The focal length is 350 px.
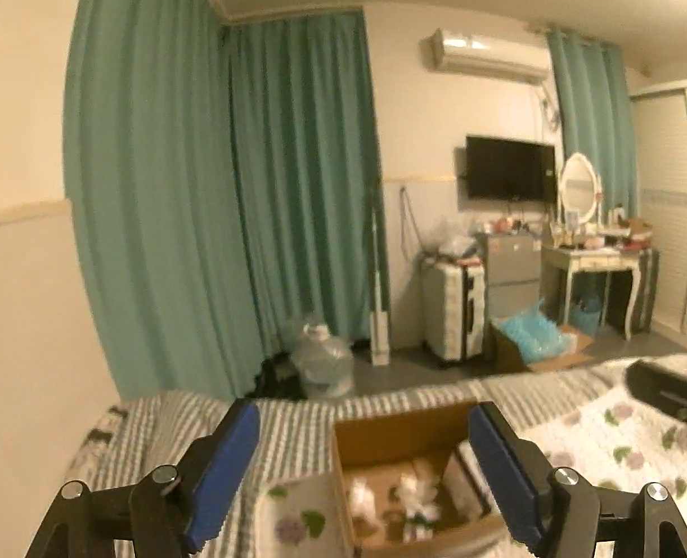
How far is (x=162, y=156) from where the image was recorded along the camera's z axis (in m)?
1.12

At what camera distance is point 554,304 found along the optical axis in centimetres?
215.9

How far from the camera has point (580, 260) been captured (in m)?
1.89

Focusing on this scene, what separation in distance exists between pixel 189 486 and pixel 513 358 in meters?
1.90

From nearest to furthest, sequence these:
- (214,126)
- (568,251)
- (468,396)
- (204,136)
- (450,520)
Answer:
1. (450,520)
2. (468,396)
3. (204,136)
4. (214,126)
5. (568,251)

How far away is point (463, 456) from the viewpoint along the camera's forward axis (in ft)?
1.26

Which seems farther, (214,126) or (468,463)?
(214,126)

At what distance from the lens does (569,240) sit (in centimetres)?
202.5

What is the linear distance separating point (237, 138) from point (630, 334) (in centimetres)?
320.2

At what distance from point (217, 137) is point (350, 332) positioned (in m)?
1.57

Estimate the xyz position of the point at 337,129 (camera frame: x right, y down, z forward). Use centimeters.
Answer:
(-4.8, -99.8, 215.8)

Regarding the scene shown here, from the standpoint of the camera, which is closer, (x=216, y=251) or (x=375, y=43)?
(x=216, y=251)

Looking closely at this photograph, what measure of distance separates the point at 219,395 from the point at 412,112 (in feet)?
6.67

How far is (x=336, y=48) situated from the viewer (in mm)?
1998

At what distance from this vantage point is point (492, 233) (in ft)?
6.35

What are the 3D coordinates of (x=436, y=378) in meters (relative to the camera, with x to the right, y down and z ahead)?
(0.560, 0.590, 1.969)

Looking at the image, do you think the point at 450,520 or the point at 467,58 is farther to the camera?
the point at 467,58

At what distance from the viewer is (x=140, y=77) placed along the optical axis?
886 mm

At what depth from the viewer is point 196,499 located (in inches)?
2.69

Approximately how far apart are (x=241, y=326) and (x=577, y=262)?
214.8 cm

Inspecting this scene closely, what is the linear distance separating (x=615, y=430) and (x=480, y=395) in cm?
28.7

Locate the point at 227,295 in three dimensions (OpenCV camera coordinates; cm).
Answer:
(-62.1, 7.7, 179.1)

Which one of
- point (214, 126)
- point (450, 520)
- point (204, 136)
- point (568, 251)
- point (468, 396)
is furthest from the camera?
point (568, 251)
